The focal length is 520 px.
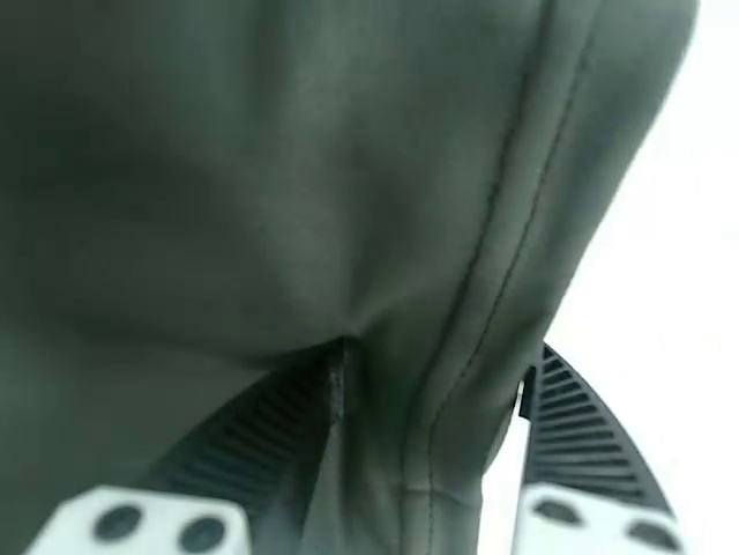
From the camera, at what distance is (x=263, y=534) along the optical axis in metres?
0.079

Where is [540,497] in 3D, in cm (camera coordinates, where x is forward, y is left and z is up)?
(7.7, -2.4, -3.3)

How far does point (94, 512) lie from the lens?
72 mm

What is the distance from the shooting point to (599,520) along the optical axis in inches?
2.90

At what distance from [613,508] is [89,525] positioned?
0.073m

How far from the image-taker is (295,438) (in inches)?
3.81

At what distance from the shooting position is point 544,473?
0.084m

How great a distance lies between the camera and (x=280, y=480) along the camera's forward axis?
0.287 ft

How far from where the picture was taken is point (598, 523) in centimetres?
7.3

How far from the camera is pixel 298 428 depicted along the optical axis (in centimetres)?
9.9

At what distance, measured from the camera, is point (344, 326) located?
11.6 centimetres

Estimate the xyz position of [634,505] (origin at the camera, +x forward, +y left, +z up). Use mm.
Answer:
(78, -38, -34)

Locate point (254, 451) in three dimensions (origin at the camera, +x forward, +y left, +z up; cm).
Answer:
(9.2, 2.2, -3.1)

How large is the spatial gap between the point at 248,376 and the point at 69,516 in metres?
0.054
